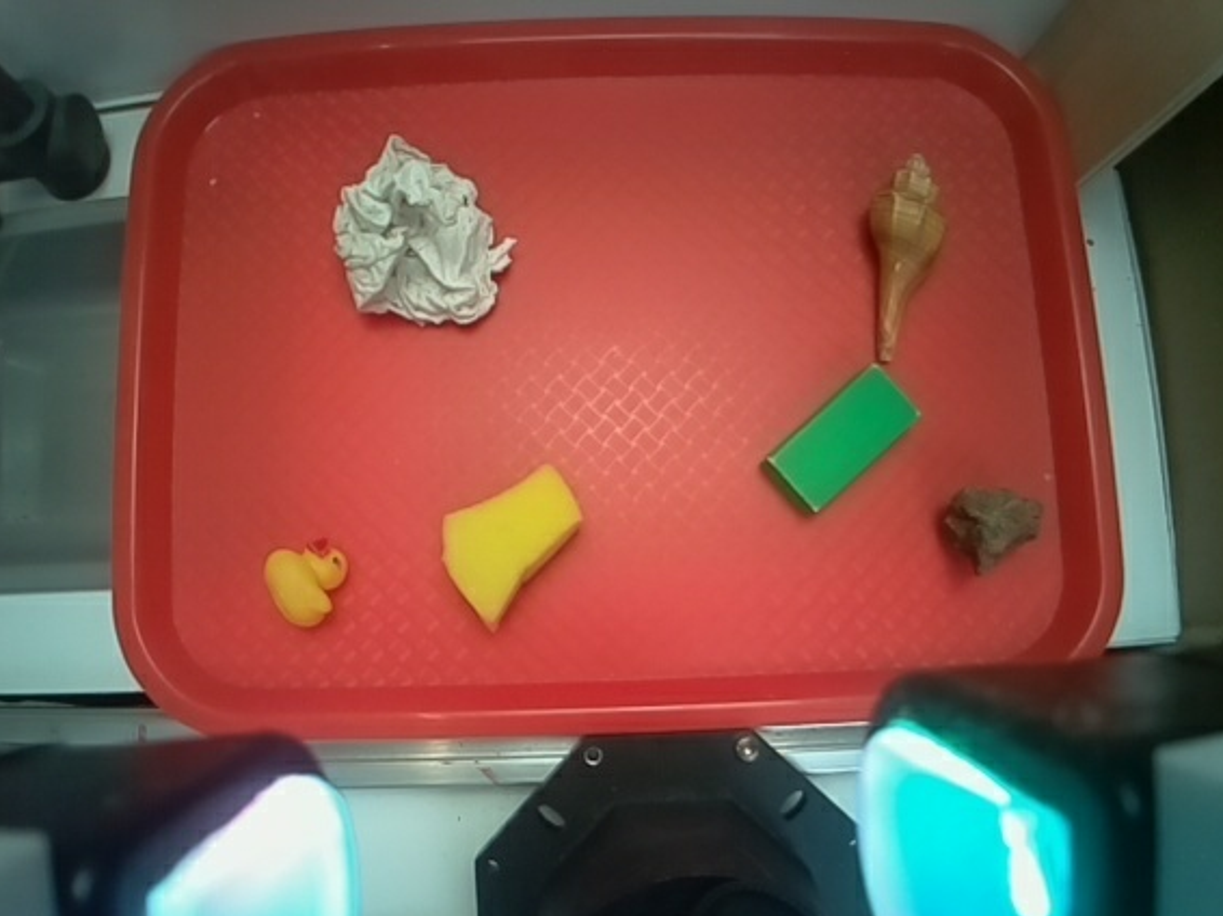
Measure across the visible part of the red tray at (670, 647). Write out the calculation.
Real size ~ 41.0 cm
Opposite edges: (121, 392), (1099, 360)
Size in pixels = sqrt((1099 - 121)**2 + (392 - 360)**2) = 979 px
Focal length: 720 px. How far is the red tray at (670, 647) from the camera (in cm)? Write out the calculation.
Depth = focal length * real size / size in pixels = 720 * 41.0 / 979 = 30.2 cm
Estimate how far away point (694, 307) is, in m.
0.302
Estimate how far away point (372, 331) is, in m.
0.299
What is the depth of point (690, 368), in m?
0.299
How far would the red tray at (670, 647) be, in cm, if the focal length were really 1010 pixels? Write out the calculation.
Depth = focal length * real size / size in pixels = 1010 * 41.0 / 979 = 42.3 cm
